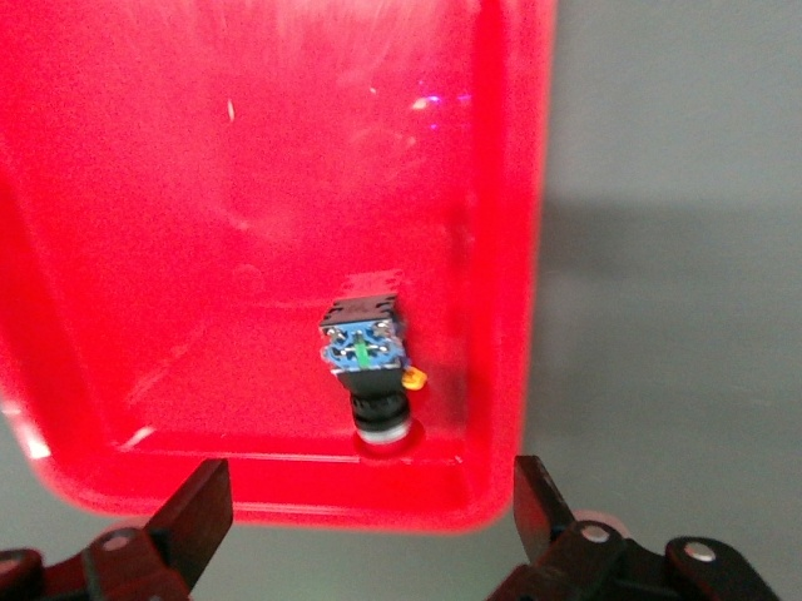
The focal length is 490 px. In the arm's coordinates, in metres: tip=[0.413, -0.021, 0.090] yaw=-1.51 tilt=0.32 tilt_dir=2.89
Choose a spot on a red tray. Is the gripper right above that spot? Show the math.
Red tray: at (213, 159)
Where the gripper would land: (397, 379)
Gap right in the image ≈ -0.083 m
Gap up in the image ≈ 0.099 m
Image right, in the arm's axes = (cos(yaw), sin(yaw)) = (cos(-1.51), sin(-1.51)) = (0.061, -0.998)
Image up, in the arm's axes = (-sin(yaw), cos(yaw)) = (0.998, 0.061)
Move = gap right × image right + gap up × image up = -0.083 × (0.061, -0.998) + 0.099 × (0.998, 0.061) = (0.094, 0.089) m
New position = tip + move = (0.413, -0.021) + (0.094, 0.089) = (0.507, 0.068) m
Distance to move = √(0.094² + 0.089²) = 0.129 m
Lined up (within 0.02 m)? 0.129 ≥ 0.02, so no
